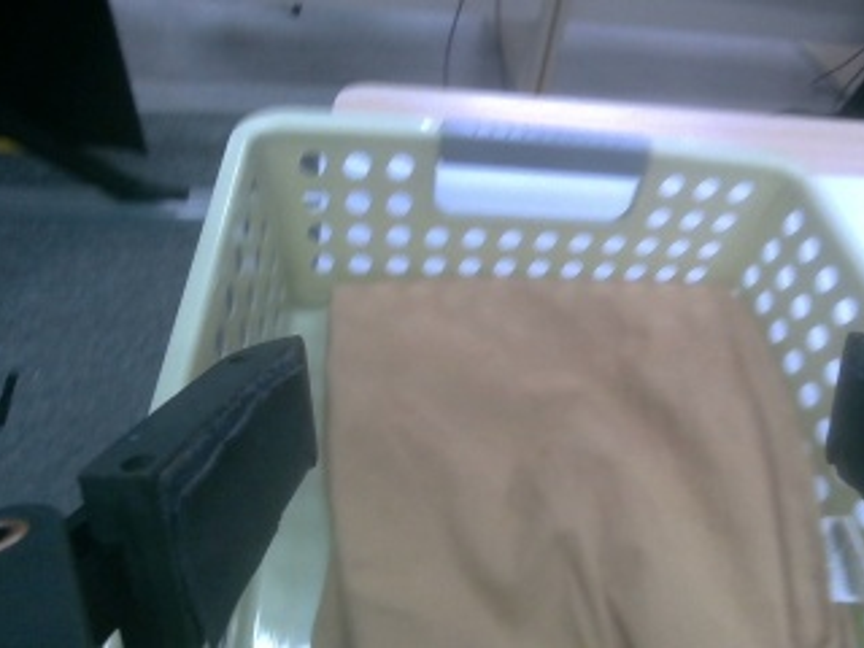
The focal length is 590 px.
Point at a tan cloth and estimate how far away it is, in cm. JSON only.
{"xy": [565, 463], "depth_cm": 20.7}
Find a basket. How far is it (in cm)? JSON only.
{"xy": [360, 198], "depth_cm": 21.4}
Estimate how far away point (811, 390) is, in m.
0.216
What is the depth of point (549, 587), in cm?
17.7
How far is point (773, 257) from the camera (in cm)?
24.0
